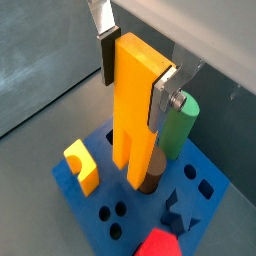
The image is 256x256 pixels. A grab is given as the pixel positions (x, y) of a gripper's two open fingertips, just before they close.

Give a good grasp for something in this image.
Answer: [[62, 172], [104, 170]]

